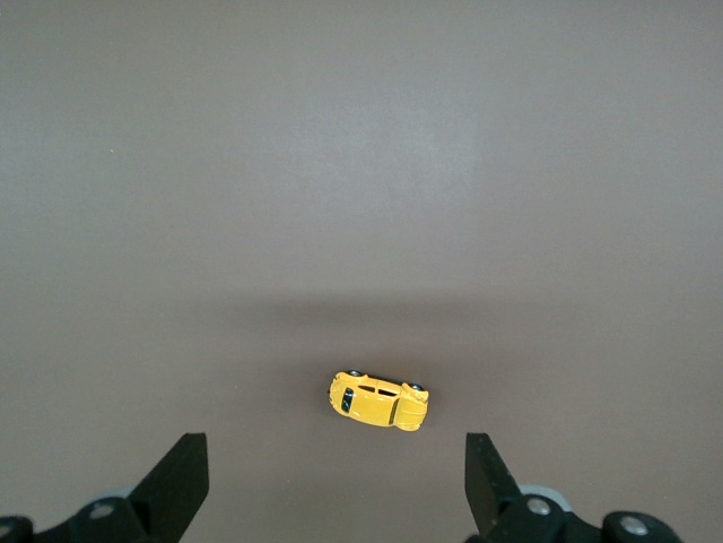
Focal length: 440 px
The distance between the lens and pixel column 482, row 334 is 471 millimeters.
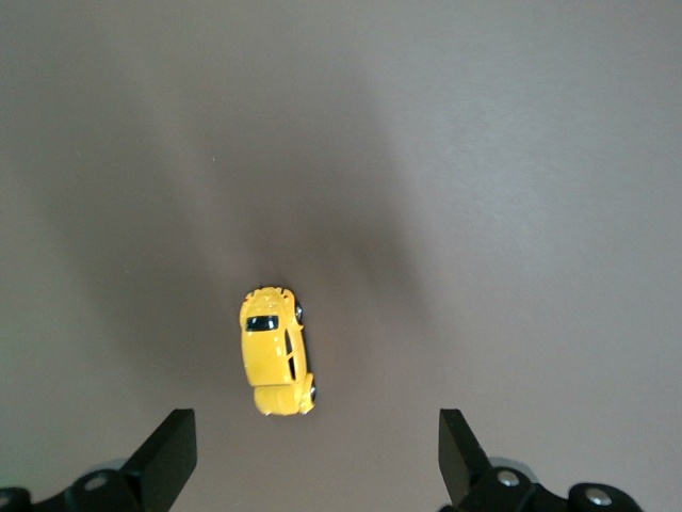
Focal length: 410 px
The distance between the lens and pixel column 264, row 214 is 318 millimeters.
